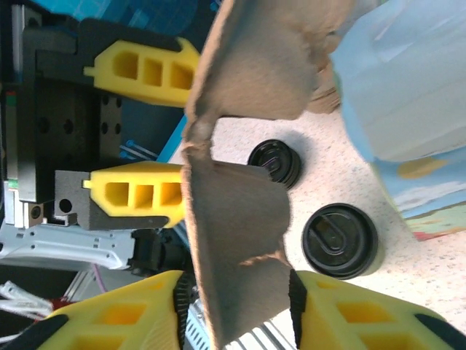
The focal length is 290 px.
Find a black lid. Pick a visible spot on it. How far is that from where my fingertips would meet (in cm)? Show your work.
Where the fingertips would meet: at (238, 284), depth ≈ 9.3 cm
Black lid: at (340, 238), depth ≈ 32.2 cm
Forward = object depth - fingertip depth = 32.2 - 9.3 = 22.9 cm
Right of the fingertips ≈ 11.9 cm
Down from the fingertips ≈ 3.4 cm
Straight-line distance = √(forward² + right² + down²) = √(22.9² + 11.9² + 3.4²) = 26.0 cm
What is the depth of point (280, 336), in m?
0.443
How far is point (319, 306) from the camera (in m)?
0.066
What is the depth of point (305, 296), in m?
0.075
